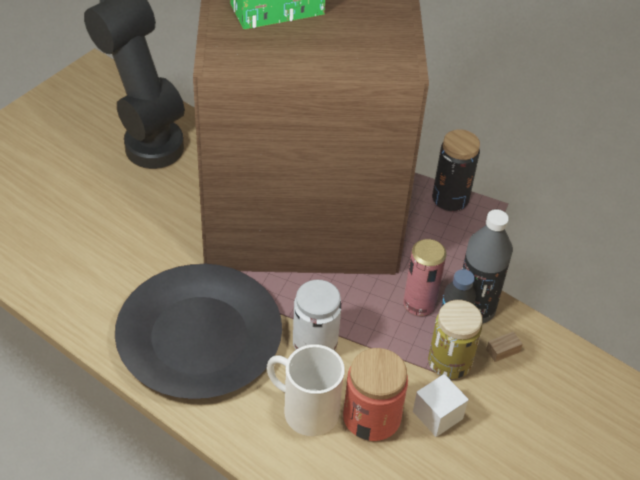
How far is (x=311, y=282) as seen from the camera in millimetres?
1591

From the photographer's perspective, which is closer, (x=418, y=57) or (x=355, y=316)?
(x=418, y=57)

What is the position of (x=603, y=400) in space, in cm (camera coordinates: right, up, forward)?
(43.1, -24.4, 162.2)

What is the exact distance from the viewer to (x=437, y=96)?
3.252 m

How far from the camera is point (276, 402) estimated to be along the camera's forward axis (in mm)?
1593

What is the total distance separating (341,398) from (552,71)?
2.038 metres

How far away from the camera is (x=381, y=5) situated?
1568 millimetres

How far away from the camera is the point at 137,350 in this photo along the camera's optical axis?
1.625 meters

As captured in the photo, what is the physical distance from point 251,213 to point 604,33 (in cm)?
221.5

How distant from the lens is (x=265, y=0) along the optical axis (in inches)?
58.70

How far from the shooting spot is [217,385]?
158.7 cm

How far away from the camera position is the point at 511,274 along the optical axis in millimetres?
2800

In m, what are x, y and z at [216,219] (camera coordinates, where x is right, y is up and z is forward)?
(-0.161, 0.032, 1.656)

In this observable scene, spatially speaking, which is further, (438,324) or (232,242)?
(232,242)

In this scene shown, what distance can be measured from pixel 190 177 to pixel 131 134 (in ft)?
0.417

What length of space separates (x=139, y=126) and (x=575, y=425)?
86.8cm

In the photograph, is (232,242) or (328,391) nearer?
(328,391)
